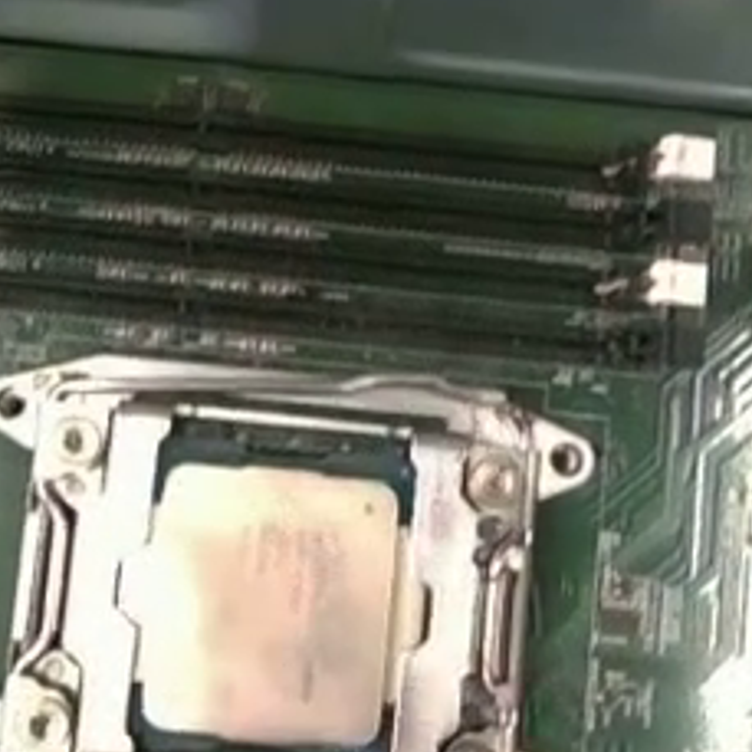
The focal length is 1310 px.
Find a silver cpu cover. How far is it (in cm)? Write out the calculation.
Position in the image: (277, 559)
Edges: (20, 582), (524, 621)
Size in the image = √((524 − 20)² + (621 − 582)²) = 506 px
True size ≈ 8.3 cm
Depth = focal length × true size / size in the image = 1310 × 8.3 / 506 = 21.5 cm
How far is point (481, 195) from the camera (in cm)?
22.4
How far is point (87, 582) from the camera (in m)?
0.211
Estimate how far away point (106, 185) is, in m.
0.223
